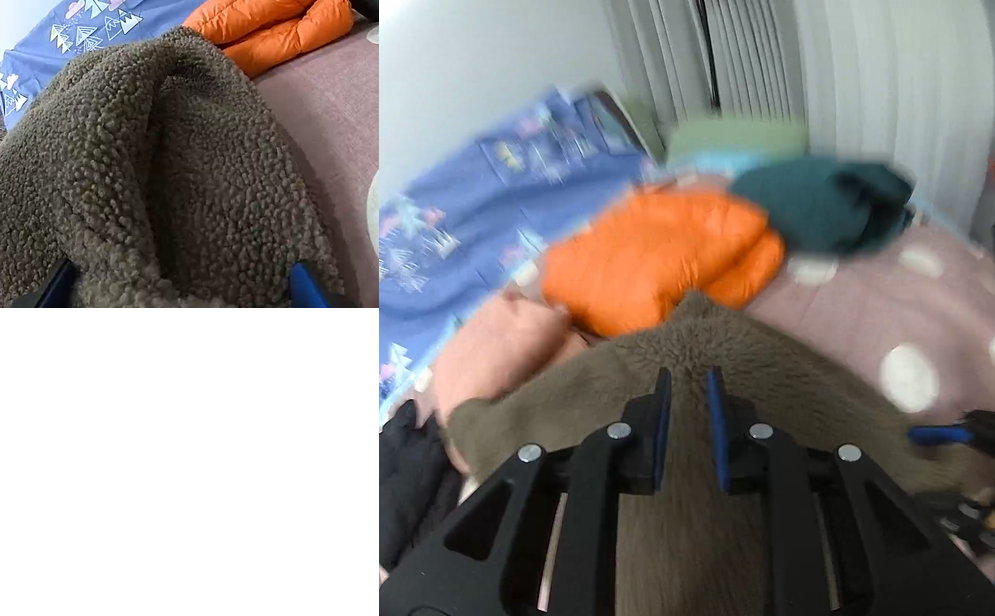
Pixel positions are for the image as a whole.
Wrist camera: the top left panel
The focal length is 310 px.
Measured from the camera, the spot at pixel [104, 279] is 94 millimeters away.
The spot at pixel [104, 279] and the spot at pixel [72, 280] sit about 13 millimeters from each other.
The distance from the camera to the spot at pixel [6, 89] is 1167 millimeters.
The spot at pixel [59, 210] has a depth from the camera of 111 millimeters.
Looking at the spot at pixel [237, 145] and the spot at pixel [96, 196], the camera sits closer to the spot at pixel [96, 196].
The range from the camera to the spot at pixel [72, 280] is 97 millimeters.
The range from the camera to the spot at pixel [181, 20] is 1004 millimeters.
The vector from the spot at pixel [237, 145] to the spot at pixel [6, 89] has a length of 1324 millimeters.
